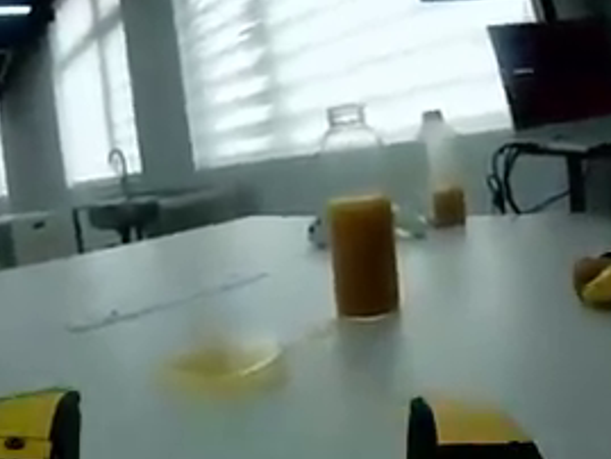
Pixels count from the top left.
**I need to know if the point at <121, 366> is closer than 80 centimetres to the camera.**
Yes

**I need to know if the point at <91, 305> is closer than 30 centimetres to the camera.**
No

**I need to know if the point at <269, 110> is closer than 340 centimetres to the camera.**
Yes

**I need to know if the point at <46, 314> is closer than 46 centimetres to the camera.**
No

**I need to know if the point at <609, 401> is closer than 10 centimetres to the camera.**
No

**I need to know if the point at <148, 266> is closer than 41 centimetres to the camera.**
No

